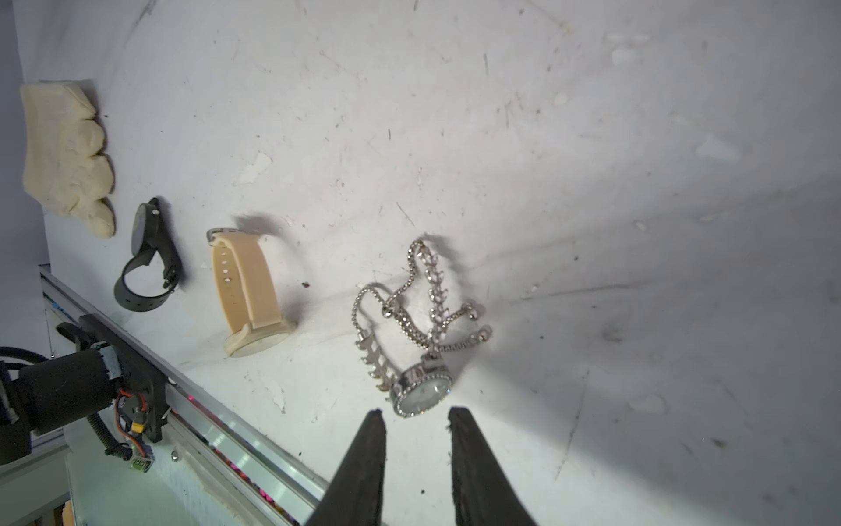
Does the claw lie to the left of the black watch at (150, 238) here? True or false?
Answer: false
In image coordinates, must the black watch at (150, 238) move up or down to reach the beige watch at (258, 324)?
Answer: down
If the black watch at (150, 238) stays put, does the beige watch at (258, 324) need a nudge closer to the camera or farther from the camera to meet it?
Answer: farther
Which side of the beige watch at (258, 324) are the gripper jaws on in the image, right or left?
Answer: right
